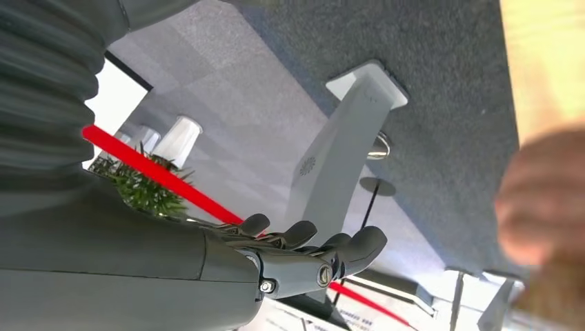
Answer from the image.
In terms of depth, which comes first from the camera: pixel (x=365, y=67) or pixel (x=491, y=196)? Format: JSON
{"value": "pixel (x=365, y=67)"}
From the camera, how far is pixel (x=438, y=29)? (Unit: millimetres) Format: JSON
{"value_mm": 1041}
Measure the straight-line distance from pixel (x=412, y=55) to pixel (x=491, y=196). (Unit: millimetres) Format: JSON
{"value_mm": 1174}
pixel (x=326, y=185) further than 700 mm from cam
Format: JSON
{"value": true}
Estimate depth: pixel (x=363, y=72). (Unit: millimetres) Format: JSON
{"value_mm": 1326}
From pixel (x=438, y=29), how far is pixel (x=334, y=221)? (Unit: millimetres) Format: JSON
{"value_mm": 795}
